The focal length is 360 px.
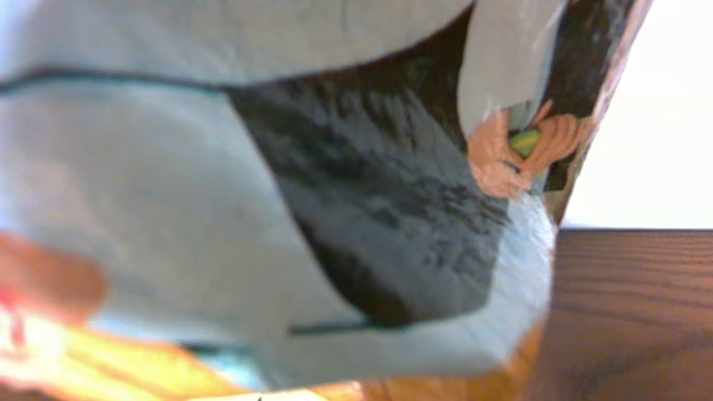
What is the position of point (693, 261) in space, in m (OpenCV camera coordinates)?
(0.222, 0.041, 0.234)

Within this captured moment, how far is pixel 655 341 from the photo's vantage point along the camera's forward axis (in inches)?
8.49

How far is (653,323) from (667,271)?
0.038 meters

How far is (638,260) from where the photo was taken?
241 mm

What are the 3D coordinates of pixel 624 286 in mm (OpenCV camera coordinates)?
(178, 58, 235)

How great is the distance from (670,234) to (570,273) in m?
0.073

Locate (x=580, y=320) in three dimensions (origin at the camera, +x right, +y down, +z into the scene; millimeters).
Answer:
(146, 78, 230)

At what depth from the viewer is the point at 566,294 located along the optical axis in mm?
240

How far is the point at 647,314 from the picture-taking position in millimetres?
224

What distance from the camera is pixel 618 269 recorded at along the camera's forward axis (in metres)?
0.241

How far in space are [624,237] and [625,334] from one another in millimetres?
68

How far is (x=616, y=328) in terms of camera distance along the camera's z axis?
0.734 feet

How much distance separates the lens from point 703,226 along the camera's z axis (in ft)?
0.789

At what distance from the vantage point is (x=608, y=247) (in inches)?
9.82

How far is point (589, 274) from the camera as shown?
0.797 ft
